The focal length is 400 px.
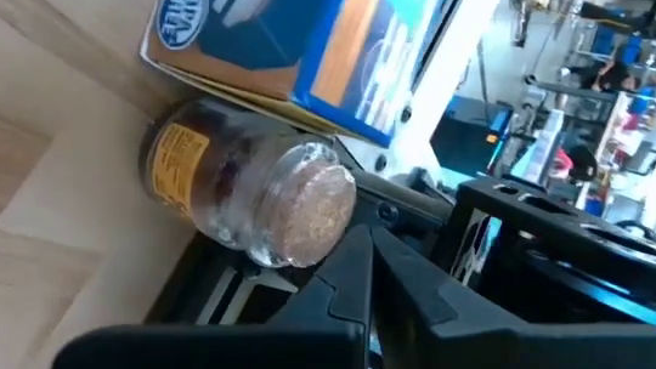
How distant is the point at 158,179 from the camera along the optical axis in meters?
0.115

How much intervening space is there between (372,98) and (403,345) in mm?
66

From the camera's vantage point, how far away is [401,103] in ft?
0.420

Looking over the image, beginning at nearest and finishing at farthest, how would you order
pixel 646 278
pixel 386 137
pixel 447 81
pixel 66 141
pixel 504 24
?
1. pixel 646 278
2. pixel 66 141
3. pixel 386 137
4. pixel 447 81
5. pixel 504 24

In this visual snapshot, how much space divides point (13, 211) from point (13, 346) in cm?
4.2

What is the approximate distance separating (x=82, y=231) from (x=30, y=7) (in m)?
0.061

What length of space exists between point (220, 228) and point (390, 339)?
5.3 centimetres

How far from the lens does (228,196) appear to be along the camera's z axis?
102mm

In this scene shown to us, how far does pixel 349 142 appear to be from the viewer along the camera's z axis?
6.92 inches

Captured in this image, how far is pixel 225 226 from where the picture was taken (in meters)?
0.105

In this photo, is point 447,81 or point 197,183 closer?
point 197,183

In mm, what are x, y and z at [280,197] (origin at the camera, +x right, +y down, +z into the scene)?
(-12, 3, 99)

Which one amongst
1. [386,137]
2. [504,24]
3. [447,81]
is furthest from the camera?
[504,24]

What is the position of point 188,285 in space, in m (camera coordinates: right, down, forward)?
(-0.053, 0.039, 0.152)

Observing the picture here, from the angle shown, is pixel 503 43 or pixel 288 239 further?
pixel 503 43

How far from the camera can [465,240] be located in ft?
0.419

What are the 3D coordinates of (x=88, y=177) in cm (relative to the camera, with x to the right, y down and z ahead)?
(-6.8, -0.2, 11.2)

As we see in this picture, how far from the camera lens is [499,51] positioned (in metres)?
2.762

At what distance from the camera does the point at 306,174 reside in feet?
0.338

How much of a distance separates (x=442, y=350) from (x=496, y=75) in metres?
3.089

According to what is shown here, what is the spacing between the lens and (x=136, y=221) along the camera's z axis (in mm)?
130

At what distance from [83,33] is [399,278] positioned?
0.096 m

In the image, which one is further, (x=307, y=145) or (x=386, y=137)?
(x=386, y=137)
